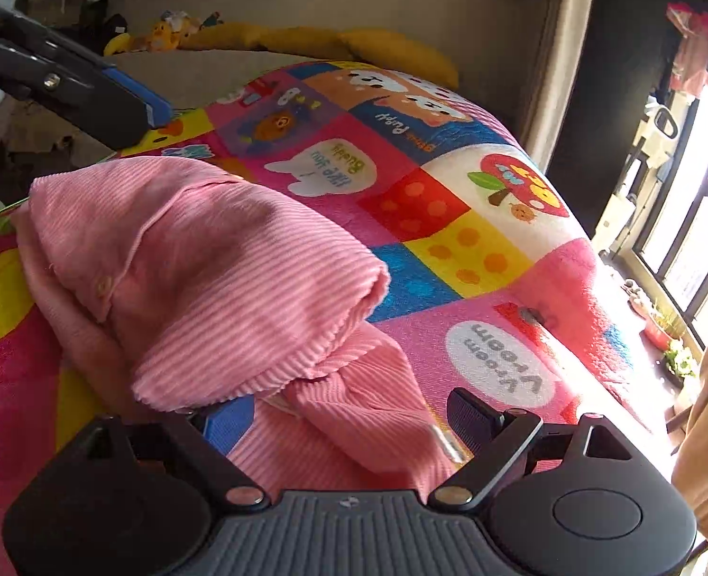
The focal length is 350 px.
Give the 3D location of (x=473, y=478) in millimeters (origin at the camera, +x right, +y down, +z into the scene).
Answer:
(24, 37, 59)

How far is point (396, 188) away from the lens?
42.5 centimetres

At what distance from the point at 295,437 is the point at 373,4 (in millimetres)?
1529

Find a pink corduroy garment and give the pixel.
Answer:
[212,281]

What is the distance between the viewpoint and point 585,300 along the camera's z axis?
287 mm

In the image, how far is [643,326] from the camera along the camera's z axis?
5.587 ft

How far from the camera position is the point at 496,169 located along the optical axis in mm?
405

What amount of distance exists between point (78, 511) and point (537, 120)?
0.946 meters

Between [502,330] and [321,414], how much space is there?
7.71 inches

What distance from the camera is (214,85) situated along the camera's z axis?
46.63 inches

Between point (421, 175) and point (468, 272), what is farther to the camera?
point (421, 175)

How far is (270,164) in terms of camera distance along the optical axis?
1.598ft

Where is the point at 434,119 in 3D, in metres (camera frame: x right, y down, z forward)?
(0.123, -0.260, 0.491)

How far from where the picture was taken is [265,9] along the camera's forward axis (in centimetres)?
119.0

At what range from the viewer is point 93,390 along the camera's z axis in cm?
12.7

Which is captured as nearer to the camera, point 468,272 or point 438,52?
point 468,272

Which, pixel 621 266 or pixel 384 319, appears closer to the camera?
pixel 384 319

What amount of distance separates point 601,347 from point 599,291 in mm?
66

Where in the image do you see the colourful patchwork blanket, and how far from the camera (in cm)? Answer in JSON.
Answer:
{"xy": [439, 216], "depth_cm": 38.3}
